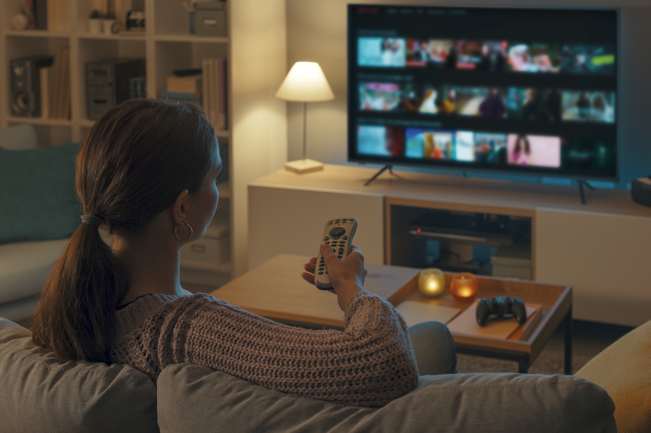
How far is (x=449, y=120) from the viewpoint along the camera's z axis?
3.36m

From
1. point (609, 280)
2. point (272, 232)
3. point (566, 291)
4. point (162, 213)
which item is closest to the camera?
point (162, 213)

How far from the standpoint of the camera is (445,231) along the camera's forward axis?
335cm

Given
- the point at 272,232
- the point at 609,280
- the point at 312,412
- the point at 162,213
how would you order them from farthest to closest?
the point at 272,232
the point at 609,280
the point at 162,213
the point at 312,412

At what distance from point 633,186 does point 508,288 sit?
1.00 metres

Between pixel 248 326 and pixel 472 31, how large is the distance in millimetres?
2639

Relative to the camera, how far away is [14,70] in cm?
386

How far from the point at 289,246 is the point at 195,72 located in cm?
108

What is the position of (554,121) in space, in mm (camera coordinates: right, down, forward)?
(1049, -434, 3172)

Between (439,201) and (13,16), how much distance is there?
256cm

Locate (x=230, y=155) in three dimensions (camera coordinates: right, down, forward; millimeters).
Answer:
(-479, -309, 3496)

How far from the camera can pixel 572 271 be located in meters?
2.97

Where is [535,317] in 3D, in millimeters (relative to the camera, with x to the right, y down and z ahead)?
(639, 308, 2111)

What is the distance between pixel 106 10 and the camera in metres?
3.73

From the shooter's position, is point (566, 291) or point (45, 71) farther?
point (45, 71)

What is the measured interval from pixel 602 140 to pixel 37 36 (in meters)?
3.11

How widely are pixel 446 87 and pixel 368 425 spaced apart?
274 cm

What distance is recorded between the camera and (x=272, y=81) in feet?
12.4

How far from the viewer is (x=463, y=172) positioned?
11.9 feet

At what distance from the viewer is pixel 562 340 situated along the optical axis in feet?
9.99

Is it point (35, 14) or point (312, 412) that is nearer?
point (312, 412)

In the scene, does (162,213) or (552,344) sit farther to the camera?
(552,344)

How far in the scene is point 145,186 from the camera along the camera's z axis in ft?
3.31
